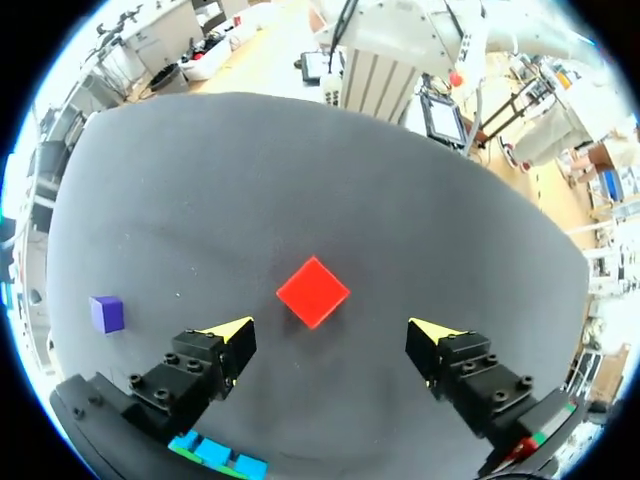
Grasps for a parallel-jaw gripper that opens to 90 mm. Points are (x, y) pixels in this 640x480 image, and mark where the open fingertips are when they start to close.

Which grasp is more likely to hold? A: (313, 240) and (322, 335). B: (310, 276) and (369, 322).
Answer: A

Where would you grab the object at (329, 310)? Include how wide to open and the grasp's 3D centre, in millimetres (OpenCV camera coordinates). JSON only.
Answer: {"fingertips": [[285, 262], [341, 315]], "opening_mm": 51, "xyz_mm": [-11, 29, 135]}

